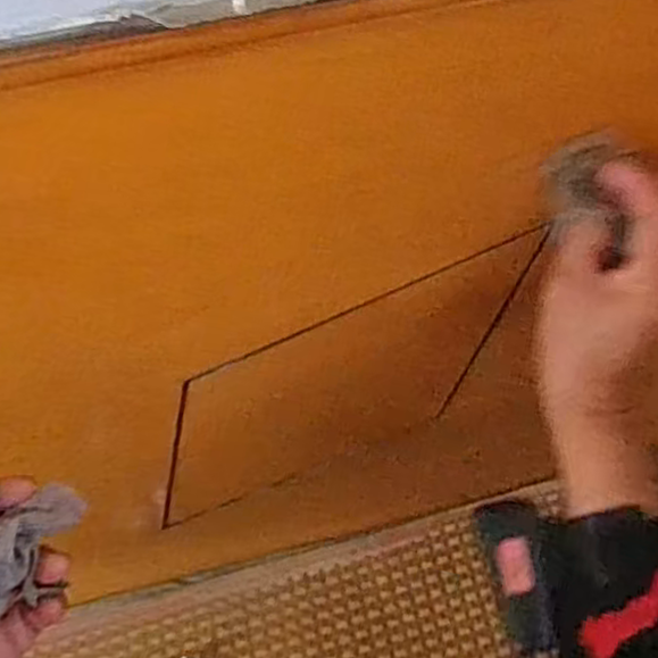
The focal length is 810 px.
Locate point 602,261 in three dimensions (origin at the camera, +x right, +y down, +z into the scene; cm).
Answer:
(13.4, -3.3, 38.1)

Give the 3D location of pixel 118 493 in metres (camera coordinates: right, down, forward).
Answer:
(-0.189, 0.149, 0.804)

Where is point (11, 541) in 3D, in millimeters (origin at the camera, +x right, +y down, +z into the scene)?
(-133, 89, 380)

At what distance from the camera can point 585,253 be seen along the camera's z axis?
0.384 meters

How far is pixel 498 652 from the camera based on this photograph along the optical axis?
69.8 centimetres

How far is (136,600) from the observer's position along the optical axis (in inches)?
30.20

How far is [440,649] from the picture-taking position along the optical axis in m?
0.711

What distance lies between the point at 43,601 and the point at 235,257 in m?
0.184

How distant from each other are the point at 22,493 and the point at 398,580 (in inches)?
17.04

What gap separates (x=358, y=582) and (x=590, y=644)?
15.43 inches

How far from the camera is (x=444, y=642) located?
713mm

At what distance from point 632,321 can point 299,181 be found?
6.84 inches

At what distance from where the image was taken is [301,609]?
744 mm

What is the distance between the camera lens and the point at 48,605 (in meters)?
0.398

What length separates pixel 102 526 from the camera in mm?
804

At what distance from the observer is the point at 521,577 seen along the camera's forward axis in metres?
0.396
